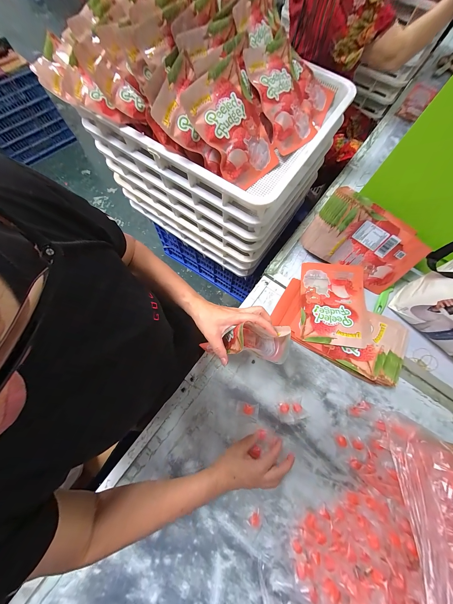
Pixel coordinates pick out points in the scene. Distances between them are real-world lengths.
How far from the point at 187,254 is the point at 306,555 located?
113.3 centimetres

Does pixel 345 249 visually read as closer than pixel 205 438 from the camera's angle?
No

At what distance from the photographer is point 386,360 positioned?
1.547 ft

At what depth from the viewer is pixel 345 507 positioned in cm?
42.5

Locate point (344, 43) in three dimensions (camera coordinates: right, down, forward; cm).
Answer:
(33.4, -73.1, 57.3)

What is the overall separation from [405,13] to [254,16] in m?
0.648

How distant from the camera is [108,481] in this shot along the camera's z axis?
434 mm

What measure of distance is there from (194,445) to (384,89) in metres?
1.518

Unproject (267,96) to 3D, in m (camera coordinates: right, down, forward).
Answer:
(0.097, -0.485, 0.478)

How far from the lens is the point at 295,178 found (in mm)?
510

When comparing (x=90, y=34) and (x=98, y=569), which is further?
(x=90, y=34)

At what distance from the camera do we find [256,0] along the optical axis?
17.48 inches

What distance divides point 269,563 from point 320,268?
662 mm

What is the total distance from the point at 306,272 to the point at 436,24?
2.302 feet

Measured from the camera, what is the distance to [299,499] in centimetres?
43.3

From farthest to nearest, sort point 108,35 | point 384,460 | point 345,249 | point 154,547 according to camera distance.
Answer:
1. point 345,249
2. point 384,460
3. point 154,547
4. point 108,35

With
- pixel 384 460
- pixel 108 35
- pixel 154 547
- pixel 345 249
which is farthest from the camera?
pixel 345 249

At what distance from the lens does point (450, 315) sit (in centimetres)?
44.7

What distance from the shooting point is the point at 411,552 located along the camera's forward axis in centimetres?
38.3

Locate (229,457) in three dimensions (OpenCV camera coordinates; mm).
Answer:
(6, 321, 418)

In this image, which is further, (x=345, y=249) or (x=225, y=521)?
(x=345, y=249)

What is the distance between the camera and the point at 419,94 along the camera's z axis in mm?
806

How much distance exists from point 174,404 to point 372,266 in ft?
2.053
